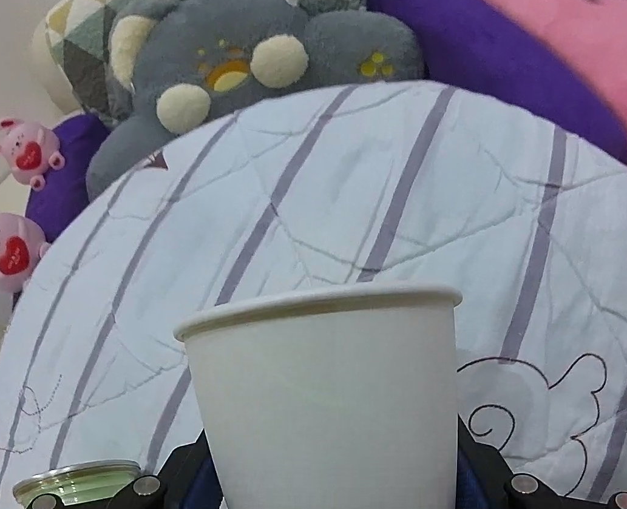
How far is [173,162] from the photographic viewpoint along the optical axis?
229mm

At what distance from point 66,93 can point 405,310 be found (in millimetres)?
885

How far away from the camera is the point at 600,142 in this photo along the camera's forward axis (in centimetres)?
31.9

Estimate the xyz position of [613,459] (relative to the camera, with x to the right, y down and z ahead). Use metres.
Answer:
(0.117, 0.074, 0.094)

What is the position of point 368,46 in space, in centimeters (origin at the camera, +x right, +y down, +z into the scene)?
(8.0, -33.2, 52.2)

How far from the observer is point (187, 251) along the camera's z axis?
192 millimetres

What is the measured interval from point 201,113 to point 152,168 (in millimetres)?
403

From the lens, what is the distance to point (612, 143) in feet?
1.042

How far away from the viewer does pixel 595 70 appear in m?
0.365

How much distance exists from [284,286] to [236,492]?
102 mm

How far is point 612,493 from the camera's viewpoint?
88 mm

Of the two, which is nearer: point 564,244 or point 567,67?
point 564,244

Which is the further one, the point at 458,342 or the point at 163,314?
the point at 163,314

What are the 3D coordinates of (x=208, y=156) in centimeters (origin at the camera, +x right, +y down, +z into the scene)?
(-6.4, -6.2, 22.0)

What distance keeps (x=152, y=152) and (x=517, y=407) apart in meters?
0.625

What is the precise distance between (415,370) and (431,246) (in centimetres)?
9.3

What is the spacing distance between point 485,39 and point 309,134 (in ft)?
1.289

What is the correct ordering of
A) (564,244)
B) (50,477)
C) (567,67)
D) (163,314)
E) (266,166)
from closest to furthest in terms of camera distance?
(50,477) → (564,244) → (163,314) → (266,166) → (567,67)

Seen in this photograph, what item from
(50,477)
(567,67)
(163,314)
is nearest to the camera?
(50,477)

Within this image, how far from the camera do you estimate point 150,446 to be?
15.0cm

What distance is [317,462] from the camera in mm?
64

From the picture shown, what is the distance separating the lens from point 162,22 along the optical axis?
52.3cm

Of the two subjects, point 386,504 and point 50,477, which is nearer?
point 386,504
